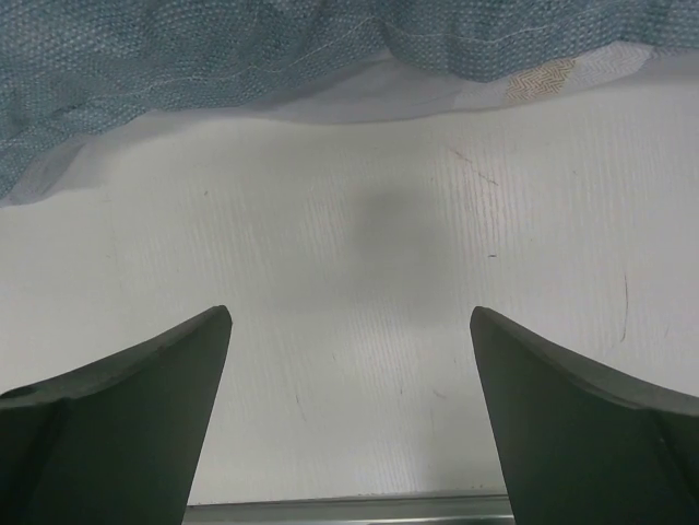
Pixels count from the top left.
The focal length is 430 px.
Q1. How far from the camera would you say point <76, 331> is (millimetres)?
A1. 350

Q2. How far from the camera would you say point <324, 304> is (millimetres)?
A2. 316

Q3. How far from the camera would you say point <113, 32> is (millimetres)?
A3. 186

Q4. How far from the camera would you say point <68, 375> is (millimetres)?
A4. 88

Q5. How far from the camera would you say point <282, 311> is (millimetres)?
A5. 322

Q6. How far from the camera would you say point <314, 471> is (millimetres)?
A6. 344

